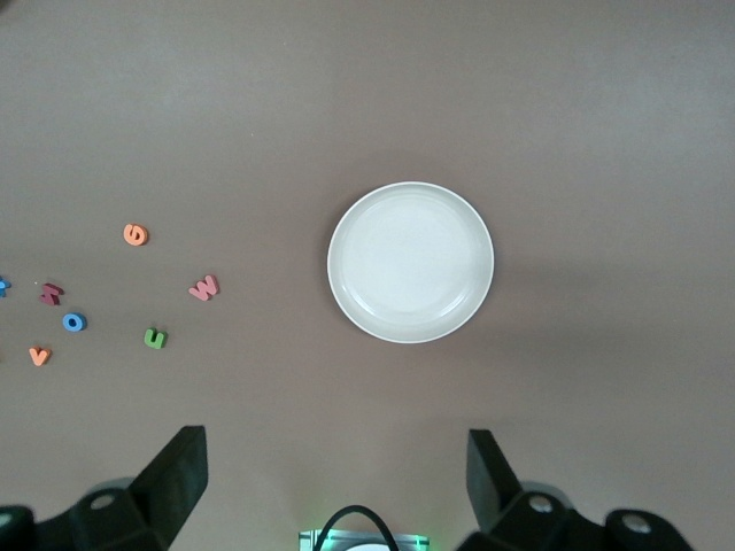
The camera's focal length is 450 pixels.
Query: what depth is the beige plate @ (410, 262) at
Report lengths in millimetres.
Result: about 548 millimetres
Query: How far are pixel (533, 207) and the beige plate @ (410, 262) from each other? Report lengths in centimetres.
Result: about 16.1 centimetres
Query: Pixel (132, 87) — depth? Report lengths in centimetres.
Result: about 50.3 centimetres
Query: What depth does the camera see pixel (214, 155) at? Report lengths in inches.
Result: about 20.5 inches
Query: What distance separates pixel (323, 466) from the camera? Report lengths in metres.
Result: about 0.633 metres
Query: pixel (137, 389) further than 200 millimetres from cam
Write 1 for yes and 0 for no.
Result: 1
